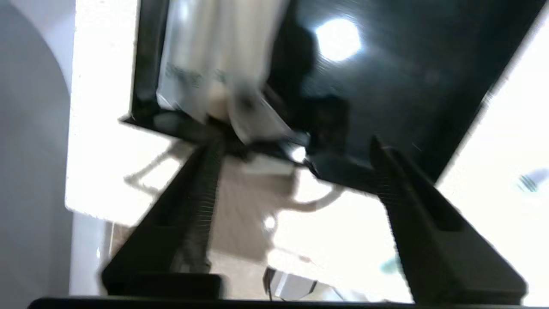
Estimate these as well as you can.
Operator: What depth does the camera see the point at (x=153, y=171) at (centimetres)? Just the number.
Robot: 23.5
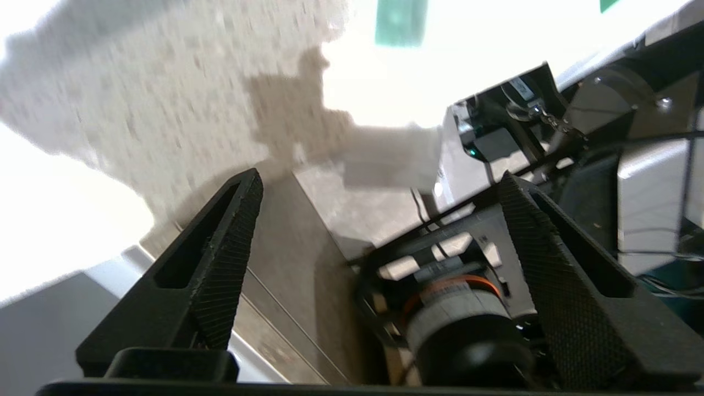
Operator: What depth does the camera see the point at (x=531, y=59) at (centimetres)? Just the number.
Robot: 14.2
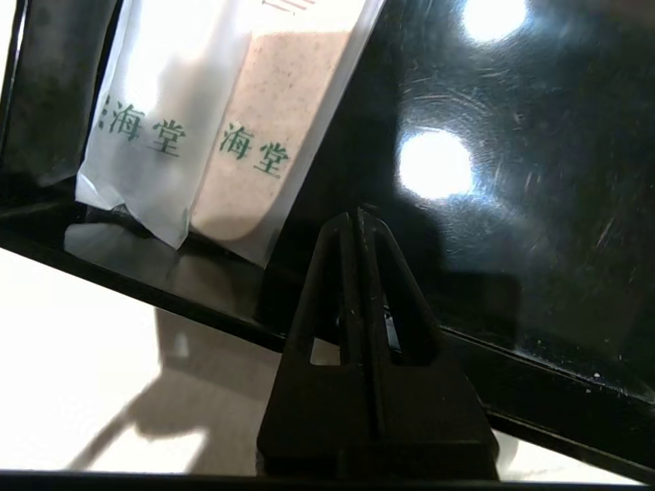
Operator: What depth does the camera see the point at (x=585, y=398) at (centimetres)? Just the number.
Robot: 13.8
